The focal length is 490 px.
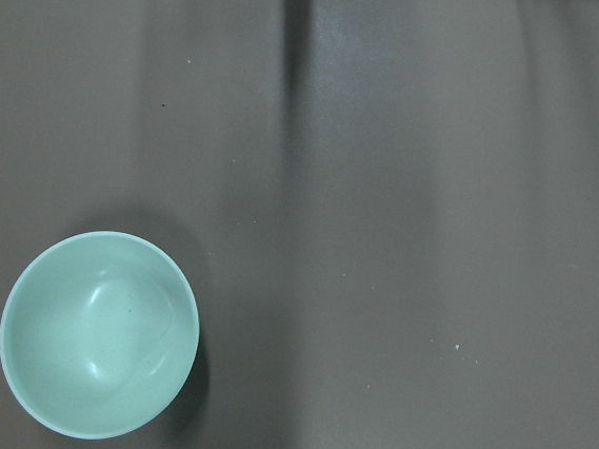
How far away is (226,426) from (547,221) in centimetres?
29.5

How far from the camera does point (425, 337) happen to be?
374 mm

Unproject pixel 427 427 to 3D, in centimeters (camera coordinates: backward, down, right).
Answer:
(-36.4, 15.1, 9.6)

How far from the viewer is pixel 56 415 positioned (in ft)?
1.084

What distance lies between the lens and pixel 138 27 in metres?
0.420

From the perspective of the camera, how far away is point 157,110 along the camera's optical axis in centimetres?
40.8

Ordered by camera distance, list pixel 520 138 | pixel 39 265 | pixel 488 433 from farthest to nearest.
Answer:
pixel 520 138
pixel 488 433
pixel 39 265

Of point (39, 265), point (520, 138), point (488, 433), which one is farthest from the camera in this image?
point (520, 138)

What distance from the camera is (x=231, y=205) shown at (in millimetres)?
394

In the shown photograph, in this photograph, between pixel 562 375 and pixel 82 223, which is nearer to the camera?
pixel 562 375

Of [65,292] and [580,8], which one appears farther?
[580,8]

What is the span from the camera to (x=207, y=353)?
378 millimetres

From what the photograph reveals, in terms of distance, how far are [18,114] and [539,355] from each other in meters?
0.463

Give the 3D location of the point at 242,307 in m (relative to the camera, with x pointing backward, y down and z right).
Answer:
(-0.382, 0.064, -0.044)

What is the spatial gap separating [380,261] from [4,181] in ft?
1.032

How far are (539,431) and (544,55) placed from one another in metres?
0.300

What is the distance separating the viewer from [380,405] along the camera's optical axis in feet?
1.206

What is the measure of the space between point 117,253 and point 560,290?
0.337 m

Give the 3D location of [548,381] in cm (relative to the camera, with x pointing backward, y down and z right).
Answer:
(-36.6, 11.8, 18.8)

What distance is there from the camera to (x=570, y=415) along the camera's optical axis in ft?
1.187

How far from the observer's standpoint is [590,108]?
1.299 feet

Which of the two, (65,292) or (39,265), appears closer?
(39,265)
